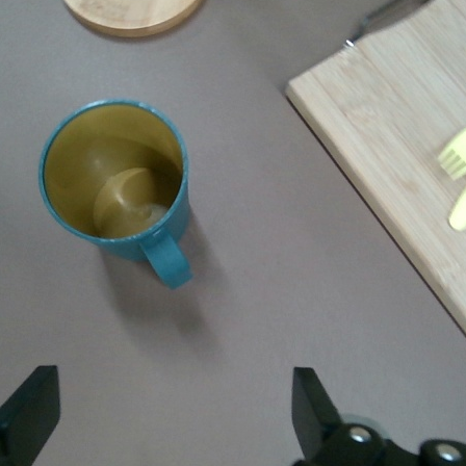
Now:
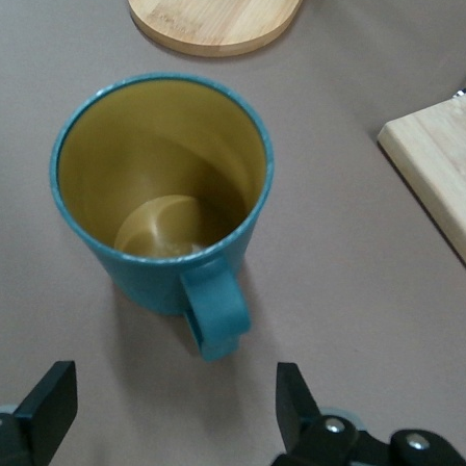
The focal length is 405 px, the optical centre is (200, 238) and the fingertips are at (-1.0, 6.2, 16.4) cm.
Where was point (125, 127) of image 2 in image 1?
[83, 138]
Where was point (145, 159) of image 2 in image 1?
[103, 152]
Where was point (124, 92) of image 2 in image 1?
[78, 118]
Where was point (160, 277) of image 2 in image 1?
[127, 245]
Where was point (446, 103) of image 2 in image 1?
[336, 56]
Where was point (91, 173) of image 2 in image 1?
[65, 176]
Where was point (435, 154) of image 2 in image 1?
[327, 104]
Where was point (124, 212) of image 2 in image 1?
[95, 191]
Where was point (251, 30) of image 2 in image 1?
[172, 6]
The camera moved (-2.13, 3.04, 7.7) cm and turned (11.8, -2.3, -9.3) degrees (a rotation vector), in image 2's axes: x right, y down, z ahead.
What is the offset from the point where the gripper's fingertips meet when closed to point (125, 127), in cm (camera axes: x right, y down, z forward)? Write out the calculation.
Match in image 1: (83, 138)
Lens distortion: small
With the camera's turn undone = (83, 138) rotated by (-11.8, 2.3, 9.3) degrees = (114, 208)
Shift in y = 208 - 127 = 81 px
Pixels from centre = 208 - 238 = -30 px
Depth = (focal length * move down - pixels from centre * move ahead) / shift = (405 * 3.04 - (-30) * 7.7) / 81 = (1231.2 - (-231)) / 81 = 1462.2 / 81 = 18.1 cm
Right of the camera = (x - centre x) * depth / focal length = (125 - 200) * 18.1 / 405 = -3.4 cm
Down from the camera = (y - centre y) * depth / focal length = (127 - 238) * 18.1 / 405 = -5.0 cm
From the fingertips = (right, down, depth) - fingertips = (-3.4, -5.0, 18.1) - (-1.0, 6.2, 16.4) = (-2.4, -11.2, 1.7) cm
Between the fingers? no
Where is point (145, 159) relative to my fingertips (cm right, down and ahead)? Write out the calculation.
Match in image 1: (103, 152)
Lens distortion: small
With the camera's turn undone = (103, 152) rotated by (-11.8, 2.3, 9.3) degrees = (130, 224)
Shift in y = 224 - 159 = 65 px
Pixels from centre = 224 - 238 = -14 px
Depth = (focal length * move down - pixels from centre * move ahead) / shift = (405 * 3.04 - (-14) * 7.7) / 65 = (1231.2 - (-107.8)) / 65 = 1339 / 65 = 20.6 cm
Right of the camera = (x - centre x) * depth / focal length = (145 - 200) * 20.6 / 405 = -2.8 cm
Down from the camera = (y - centre y) * depth / focal length = (159 - 238) * 20.6 / 405 = -4.0 cm
From the fingertips = (right, down, depth) - fingertips = (-2.8, -4.0, 20.6) - (-1.0, 6.2, 16.4) = (-1.8, -10.2, 4.2) cm
Between the fingers? no
